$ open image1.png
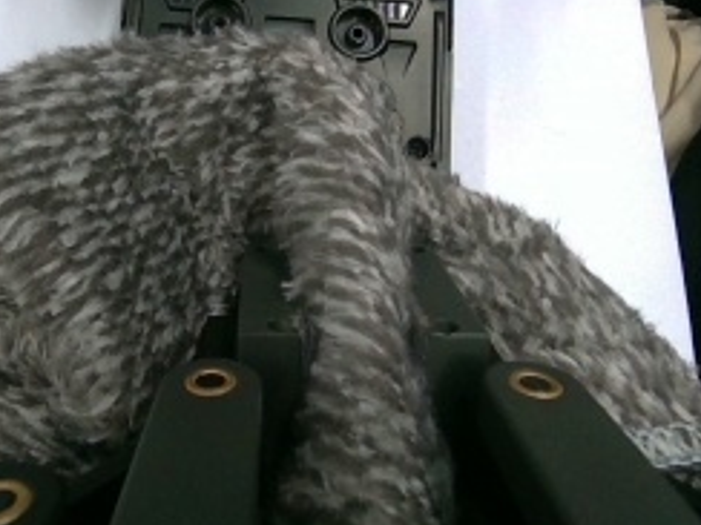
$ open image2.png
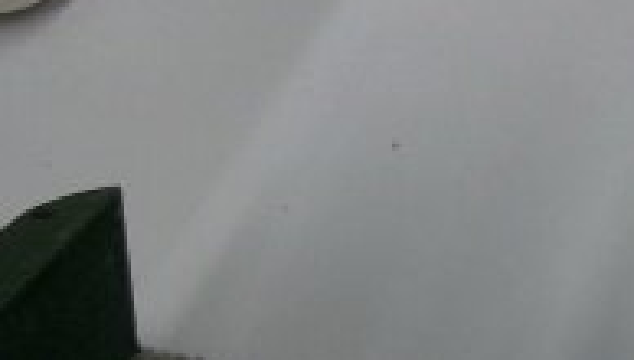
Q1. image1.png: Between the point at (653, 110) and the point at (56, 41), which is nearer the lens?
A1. the point at (56, 41)

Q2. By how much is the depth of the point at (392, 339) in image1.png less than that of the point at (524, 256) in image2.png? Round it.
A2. 10 centimetres

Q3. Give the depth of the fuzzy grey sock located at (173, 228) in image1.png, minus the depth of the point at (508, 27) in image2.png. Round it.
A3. -12 centimetres

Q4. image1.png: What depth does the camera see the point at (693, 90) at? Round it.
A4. about 31 centimetres

